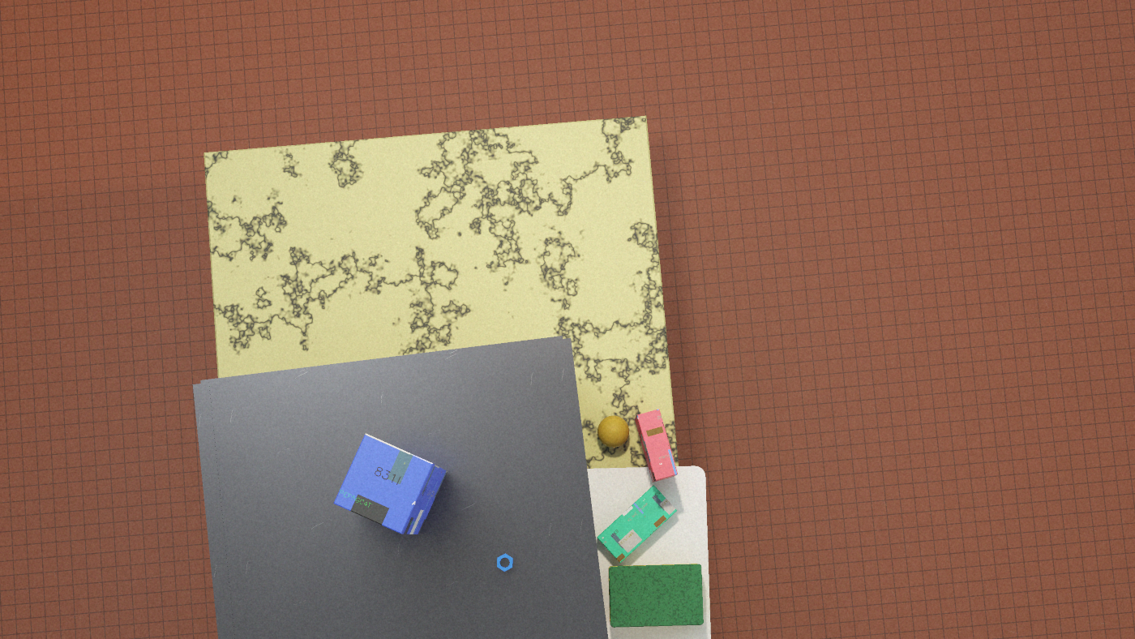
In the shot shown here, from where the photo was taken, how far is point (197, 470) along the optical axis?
124.62 inches

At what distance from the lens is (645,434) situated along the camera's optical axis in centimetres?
225.3

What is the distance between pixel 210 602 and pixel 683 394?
88.0 centimetres

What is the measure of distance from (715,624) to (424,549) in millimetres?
1318

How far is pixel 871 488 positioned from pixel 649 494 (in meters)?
0.961

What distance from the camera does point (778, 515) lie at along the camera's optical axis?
3156 mm

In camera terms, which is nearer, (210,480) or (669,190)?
(210,480)

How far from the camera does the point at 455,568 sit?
1908 mm

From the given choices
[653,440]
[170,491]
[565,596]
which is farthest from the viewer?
[170,491]

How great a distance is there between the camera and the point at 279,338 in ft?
7.691

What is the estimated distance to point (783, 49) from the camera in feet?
10.669

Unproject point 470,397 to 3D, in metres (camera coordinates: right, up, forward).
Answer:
(-0.101, -0.082, 1.928)

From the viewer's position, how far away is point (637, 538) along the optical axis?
7.523ft

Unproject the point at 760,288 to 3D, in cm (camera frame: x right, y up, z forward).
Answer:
(33.4, 5.4, 320.2)

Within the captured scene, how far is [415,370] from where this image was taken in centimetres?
193.2

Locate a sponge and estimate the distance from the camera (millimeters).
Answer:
(655, 595), 2270 millimeters

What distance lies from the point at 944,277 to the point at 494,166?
1127 mm

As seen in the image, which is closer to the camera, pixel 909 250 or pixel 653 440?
pixel 653 440
